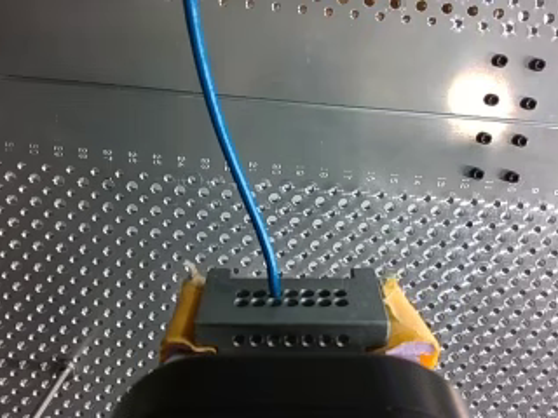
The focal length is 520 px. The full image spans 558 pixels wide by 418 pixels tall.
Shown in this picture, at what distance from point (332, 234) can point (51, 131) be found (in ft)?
0.812

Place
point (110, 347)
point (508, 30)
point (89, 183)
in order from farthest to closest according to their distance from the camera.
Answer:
point (110, 347) → point (89, 183) → point (508, 30)

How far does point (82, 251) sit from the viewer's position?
1.515ft

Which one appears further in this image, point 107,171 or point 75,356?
point 75,356

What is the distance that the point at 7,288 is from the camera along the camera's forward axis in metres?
0.469

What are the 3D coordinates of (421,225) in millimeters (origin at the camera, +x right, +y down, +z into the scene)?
(123, 14, 454)

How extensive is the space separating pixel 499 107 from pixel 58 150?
0.361 meters

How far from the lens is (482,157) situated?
1.436 feet

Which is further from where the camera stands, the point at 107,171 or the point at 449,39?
the point at 107,171

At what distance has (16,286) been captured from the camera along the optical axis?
18.53 inches

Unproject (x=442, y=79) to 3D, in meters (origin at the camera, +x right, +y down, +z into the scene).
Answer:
(0.129, -0.103, 0.420)

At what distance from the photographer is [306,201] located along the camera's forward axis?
447 millimetres

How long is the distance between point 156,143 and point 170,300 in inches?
5.59

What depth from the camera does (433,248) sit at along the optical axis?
46.0cm

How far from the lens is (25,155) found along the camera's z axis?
43.6 cm

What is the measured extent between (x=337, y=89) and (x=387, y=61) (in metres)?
0.044

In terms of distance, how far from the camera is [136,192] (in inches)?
17.51
